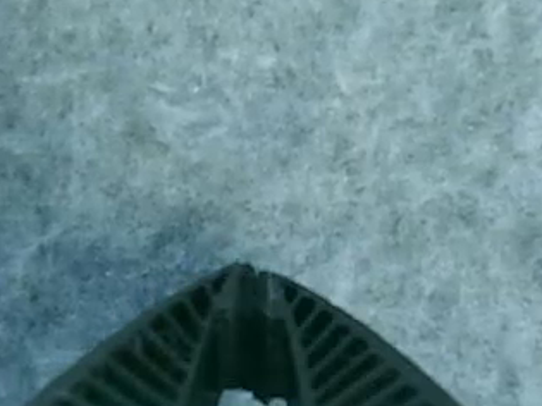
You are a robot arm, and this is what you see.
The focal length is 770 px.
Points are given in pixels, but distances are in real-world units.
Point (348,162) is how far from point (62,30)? 6.2 centimeters
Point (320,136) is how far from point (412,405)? 6.0 centimeters
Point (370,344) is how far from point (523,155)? 5.3 centimeters
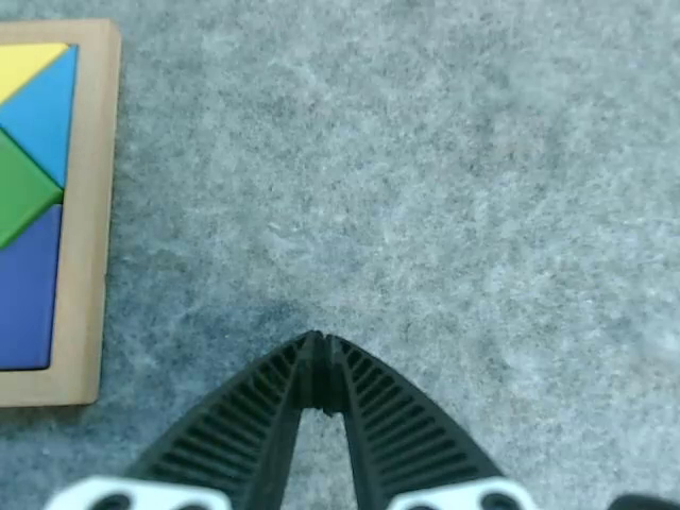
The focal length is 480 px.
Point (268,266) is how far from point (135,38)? 9.2 centimeters
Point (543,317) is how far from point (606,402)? 2.9 centimeters
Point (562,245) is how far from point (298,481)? 10.4 centimeters
